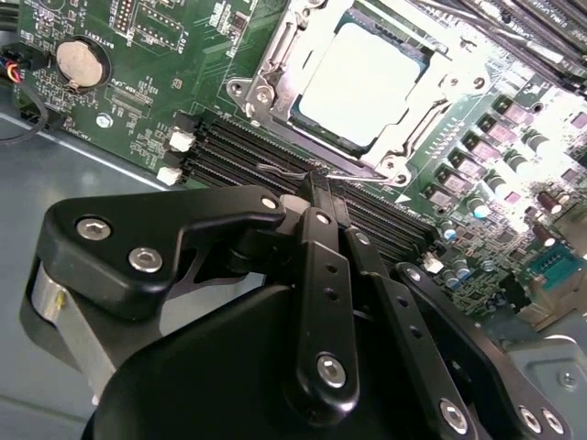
> xyz of the cpu relative to the camera, in cm, axes x right, y down, z forward.
(3.0, -5.9, 15.6)
> Using the camera axes x right, y down, z forward, what are the x, y, z coordinates of the coin battery in cm?
(-9.3, -6.9, 15.9)
